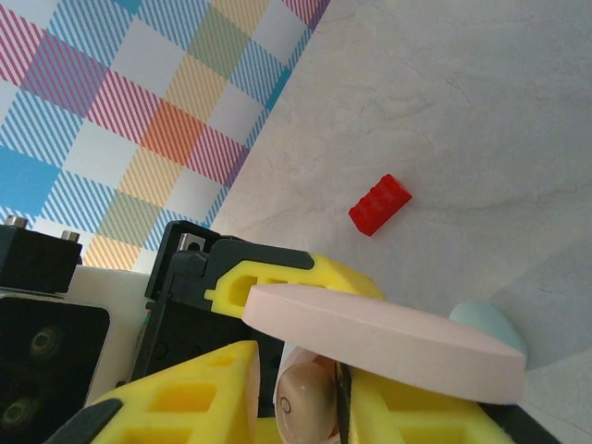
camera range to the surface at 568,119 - 29.7 cm
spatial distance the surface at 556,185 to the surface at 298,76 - 45.7 cm
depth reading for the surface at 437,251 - 34.2 cm
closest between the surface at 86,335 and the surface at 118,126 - the surface at 86,335
